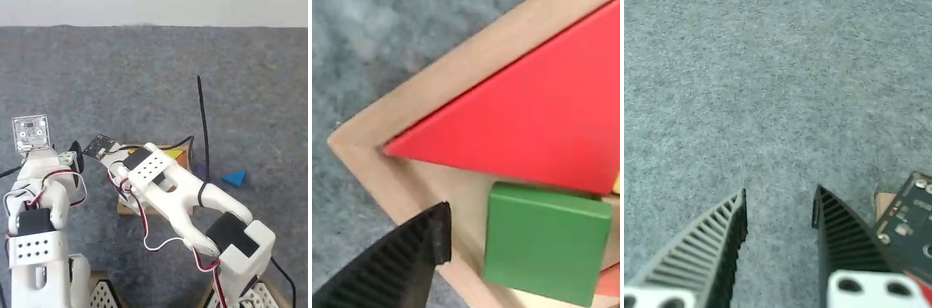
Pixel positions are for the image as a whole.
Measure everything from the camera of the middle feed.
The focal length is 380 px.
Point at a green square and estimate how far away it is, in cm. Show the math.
Pixel: (546, 245)
Opposite edges: (487, 229), (603, 255)
Span in the image = √((603 − 487)² + (255 − 229)²) = 119 px
Physical span ≈ 3.5 cm
Depth = focal length × physical span / span in the image = 380 × 3.5 / 119 = 11.2 cm
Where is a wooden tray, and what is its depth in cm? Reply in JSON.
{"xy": [472, 69], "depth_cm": 10.0}
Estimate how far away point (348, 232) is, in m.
0.133
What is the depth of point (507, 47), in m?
0.097
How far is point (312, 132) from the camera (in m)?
0.116
